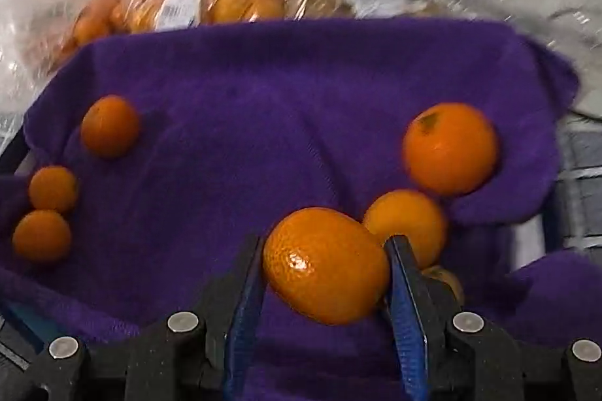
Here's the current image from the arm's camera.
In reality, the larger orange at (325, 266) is 0.036 meters wide.
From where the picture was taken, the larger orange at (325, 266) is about 0.100 meters away.
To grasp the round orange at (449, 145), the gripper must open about 0.043 meters.
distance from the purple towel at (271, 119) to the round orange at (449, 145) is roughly 0.114 meters
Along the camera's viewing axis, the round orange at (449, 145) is 0.164 meters out.
